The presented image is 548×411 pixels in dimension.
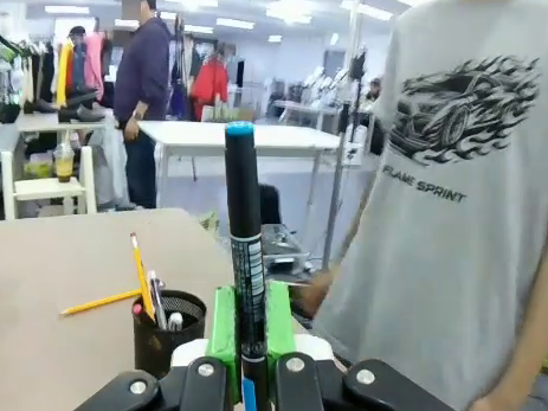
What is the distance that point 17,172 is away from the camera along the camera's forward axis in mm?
2313

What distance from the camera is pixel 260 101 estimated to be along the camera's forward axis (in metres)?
5.620

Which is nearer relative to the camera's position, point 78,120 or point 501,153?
point 501,153

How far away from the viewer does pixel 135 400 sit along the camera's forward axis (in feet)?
0.282

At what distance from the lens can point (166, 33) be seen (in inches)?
94.13

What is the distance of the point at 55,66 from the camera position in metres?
3.397

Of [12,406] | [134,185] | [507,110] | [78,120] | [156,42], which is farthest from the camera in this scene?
[134,185]

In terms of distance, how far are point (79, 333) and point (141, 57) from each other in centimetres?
214.2

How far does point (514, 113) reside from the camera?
431 mm

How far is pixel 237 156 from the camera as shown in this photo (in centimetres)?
11.3

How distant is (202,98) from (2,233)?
4.900 meters

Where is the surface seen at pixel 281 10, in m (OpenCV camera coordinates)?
(0.118, -2.537, 5.206)

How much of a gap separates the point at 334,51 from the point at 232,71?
1.383m

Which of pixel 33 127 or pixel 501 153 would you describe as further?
pixel 33 127

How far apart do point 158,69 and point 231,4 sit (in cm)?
325.3

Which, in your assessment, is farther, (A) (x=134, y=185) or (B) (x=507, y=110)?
(A) (x=134, y=185)

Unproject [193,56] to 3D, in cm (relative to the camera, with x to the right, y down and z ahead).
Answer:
(-102.4, -193.9, 528.4)

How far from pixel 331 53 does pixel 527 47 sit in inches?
213.09

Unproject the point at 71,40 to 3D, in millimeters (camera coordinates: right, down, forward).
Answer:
(-1995, -1659, 3746)

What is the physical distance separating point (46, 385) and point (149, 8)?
2.469 m

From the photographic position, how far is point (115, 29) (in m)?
4.892

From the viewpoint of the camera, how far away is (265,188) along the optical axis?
306.0 cm

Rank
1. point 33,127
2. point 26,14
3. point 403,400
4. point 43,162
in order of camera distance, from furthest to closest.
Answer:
point 26,14, point 43,162, point 33,127, point 403,400
